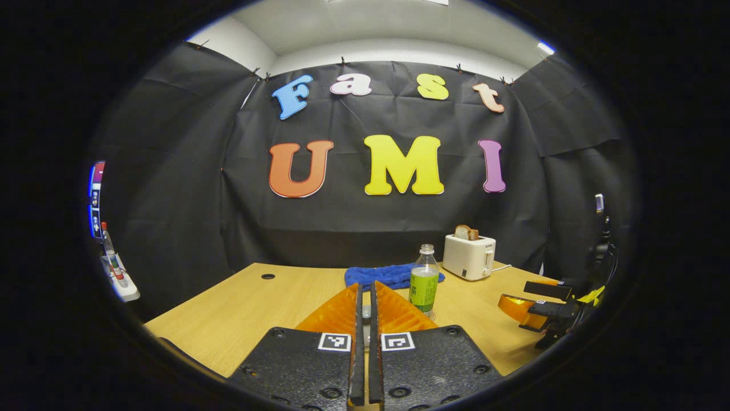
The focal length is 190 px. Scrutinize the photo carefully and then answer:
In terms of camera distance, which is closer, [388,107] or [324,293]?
[324,293]

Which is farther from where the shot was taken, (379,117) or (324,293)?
(379,117)

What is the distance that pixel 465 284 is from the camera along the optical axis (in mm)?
467

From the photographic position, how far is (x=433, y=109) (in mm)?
739

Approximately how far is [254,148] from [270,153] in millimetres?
101

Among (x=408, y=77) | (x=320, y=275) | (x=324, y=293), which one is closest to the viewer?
(x=324, y=293)

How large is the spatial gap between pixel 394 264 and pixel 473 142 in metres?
0.738

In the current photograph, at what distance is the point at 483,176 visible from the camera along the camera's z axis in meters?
0.688

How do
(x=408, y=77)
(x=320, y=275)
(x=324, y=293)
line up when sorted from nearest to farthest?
1. (x=324, y=293)
2. (x=320, y=275)
3. (x=408, y=77)

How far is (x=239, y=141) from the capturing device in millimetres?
724

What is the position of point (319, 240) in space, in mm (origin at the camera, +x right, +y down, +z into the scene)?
(-180, 136, 704)

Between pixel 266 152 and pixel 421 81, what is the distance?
949 mm

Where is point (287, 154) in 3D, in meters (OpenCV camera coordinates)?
(-0.355, -0.294, 0.753)

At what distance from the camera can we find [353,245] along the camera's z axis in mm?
701

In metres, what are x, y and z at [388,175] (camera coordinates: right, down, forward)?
(0.098, -0.162, 0.727)

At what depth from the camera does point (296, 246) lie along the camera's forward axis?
0.707 m

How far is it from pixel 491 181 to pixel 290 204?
901 millimetres

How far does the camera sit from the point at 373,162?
728mm

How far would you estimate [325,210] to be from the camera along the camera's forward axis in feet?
2.338

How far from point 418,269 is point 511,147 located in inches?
37.30

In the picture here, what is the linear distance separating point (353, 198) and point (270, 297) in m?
0.502

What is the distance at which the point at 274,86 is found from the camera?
30.24 inches

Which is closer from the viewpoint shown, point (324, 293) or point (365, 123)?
point (324, 293)
